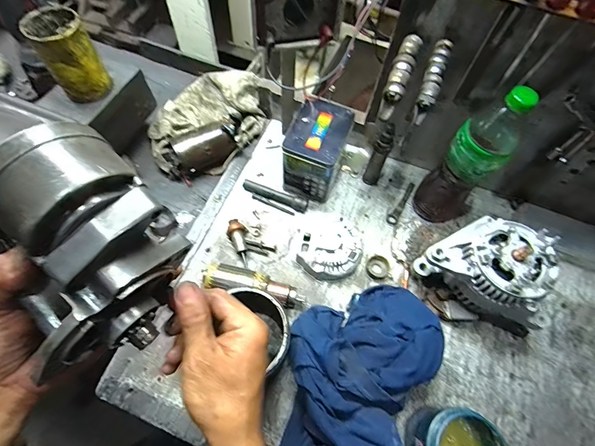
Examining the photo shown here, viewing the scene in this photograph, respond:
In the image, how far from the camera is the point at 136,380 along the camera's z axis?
0.49 metres

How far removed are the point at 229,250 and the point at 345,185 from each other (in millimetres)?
252

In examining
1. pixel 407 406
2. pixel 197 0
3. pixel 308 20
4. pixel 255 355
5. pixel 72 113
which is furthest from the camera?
pixel 197 0

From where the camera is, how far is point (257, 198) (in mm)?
623

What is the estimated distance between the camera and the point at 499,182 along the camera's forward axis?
0.63m

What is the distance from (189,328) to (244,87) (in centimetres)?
57.5

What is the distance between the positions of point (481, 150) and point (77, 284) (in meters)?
0.47

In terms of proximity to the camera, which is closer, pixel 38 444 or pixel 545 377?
pixel 545 377

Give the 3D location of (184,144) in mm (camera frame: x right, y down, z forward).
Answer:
(-214, -149, 626)

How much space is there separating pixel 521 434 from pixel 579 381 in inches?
5.20

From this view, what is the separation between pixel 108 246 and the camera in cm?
19.9

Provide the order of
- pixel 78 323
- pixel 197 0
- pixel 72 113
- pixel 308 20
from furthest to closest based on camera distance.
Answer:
pixel 197 0 → pixel 72 113 → pixel 308 20 → pixel 78 323

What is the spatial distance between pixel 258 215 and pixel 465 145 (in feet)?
1.15

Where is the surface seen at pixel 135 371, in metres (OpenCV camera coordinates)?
(-0.241, 0.220, 0.492)

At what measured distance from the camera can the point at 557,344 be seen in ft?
1.75

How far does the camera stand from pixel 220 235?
0.59 metres

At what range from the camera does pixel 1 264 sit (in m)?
0.20

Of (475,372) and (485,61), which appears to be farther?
(475,372)

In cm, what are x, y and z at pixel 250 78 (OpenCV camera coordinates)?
(-9.8, -30.3, 69.8)

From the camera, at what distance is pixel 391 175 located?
66.2cm

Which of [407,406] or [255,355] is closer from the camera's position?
[255,355]

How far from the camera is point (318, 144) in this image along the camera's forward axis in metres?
0.54

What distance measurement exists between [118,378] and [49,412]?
107.7cm
